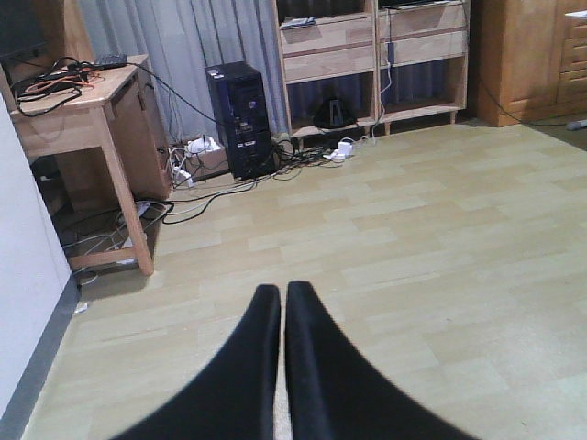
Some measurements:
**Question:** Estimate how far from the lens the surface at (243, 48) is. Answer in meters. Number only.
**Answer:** 3.0

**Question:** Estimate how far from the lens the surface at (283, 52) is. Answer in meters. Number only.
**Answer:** 2.7

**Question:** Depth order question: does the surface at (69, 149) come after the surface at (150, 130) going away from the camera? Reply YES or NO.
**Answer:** NO

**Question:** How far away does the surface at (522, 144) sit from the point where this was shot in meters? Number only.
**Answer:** 2.6

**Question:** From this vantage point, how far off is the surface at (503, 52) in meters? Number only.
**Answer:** 2.7

